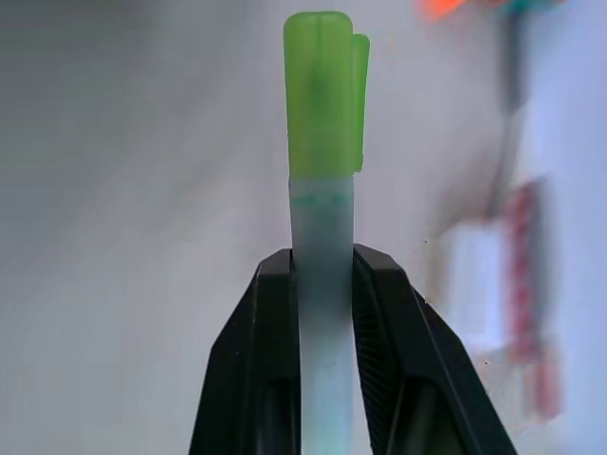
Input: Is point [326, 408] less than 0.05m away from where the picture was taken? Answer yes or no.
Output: no
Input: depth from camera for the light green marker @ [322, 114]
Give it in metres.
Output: 0.081m or so.
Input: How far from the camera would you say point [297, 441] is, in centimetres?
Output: 6.2cm from the camera.
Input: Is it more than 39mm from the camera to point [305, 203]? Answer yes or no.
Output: yes
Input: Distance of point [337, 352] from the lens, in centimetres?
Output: About 9.5cm from the camera.
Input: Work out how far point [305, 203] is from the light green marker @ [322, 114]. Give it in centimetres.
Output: roughly 2.0cm
